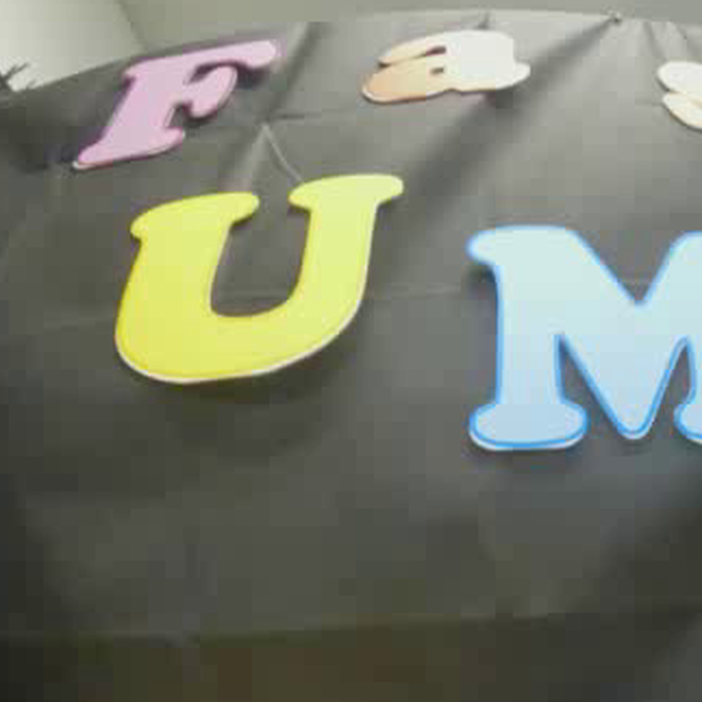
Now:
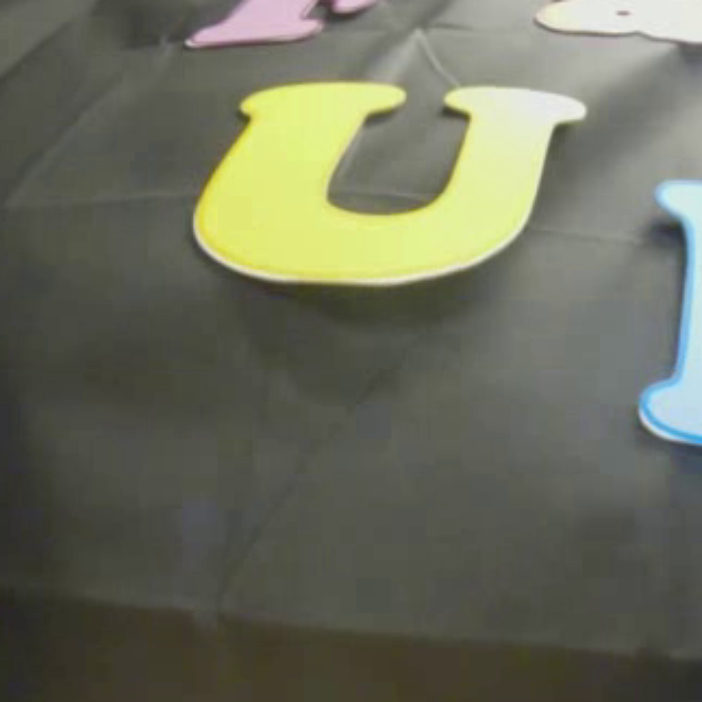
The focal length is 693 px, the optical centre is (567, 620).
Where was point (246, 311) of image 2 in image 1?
[169, 405]
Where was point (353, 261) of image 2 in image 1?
[239, 358]
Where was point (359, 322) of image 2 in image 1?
[254, 401]
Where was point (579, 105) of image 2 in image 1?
[397, 181]
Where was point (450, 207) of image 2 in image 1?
[305, 297]
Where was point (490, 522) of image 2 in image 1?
[372, 538]
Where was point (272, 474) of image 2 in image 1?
[212, 528]
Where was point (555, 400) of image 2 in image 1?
[406, 437]
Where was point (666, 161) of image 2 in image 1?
[480, 211]
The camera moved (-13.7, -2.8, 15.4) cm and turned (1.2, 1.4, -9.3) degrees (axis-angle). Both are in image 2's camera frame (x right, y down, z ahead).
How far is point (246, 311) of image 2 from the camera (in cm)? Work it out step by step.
In image 1: (169, 405)
Lens distortion: too large to triangulate
Depth by eye ≈ 48.5 cm
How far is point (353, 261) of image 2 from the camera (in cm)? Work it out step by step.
In image 1: (239, 358)
Lens distortion: too large to triangulate
Depth by eye ≈ 49.3 cm
